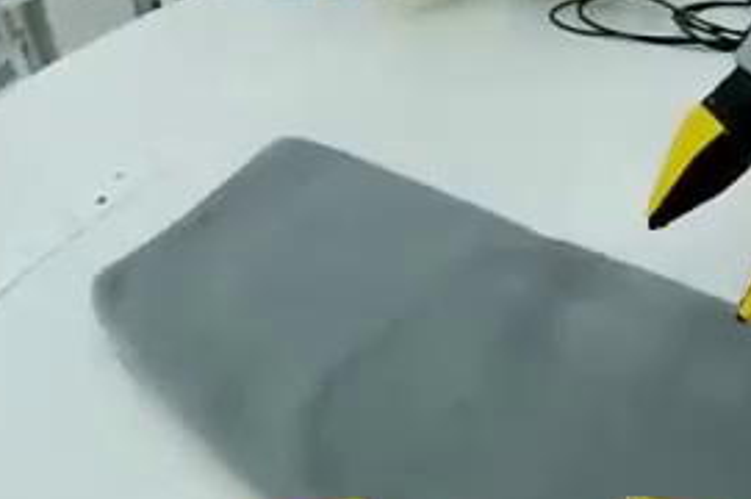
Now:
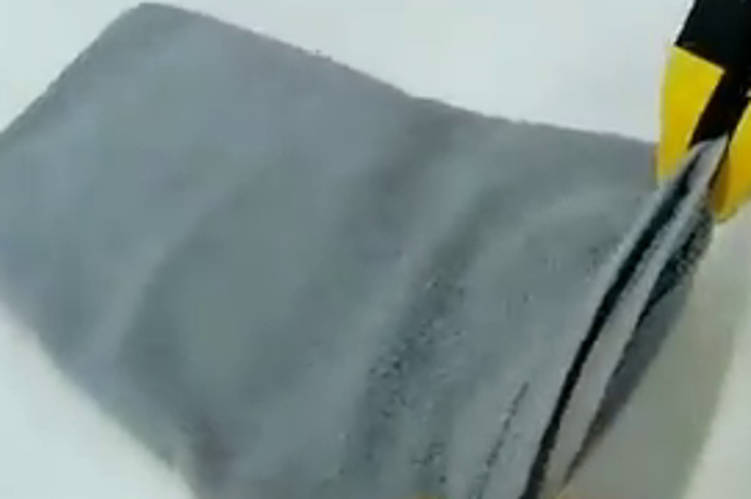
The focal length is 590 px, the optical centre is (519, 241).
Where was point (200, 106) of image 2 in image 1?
[417, 254]
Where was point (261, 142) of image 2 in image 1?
[485, 297]
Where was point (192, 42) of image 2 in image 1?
[401, 189]
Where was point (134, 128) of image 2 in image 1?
[349, 267]
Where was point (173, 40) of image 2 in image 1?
[380, 183]
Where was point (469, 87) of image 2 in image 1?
[670, 253]
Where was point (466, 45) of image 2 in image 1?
hidden
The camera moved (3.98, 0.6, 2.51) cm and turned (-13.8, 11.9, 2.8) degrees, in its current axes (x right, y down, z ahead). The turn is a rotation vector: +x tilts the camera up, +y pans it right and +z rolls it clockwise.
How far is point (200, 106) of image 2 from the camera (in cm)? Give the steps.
In image 1: (417, 254)
Lens distortion: too large to triangulate
Depth by eye: about 24.7 cm
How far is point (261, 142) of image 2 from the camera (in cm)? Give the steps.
In image 1: (485, 297)
Lens distortion: too large to triangulate
Depth by eye: about 23.7 cm
